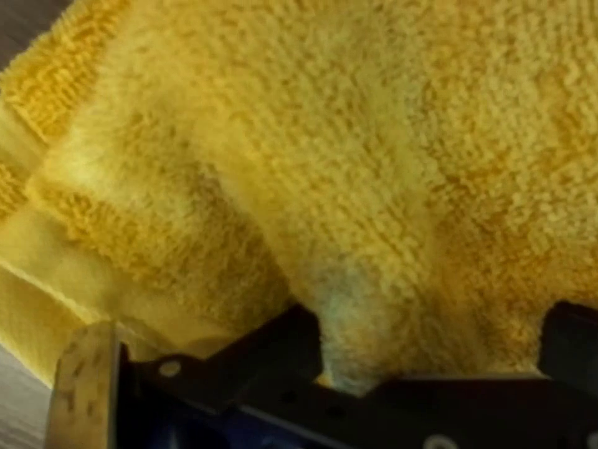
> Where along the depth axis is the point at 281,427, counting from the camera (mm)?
77 mm
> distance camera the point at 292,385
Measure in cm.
8.7 cm
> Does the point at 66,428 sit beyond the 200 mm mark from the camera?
no
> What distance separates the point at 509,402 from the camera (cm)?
8.6 cm
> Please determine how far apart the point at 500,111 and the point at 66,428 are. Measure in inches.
4.4 in
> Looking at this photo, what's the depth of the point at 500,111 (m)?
0.107 m
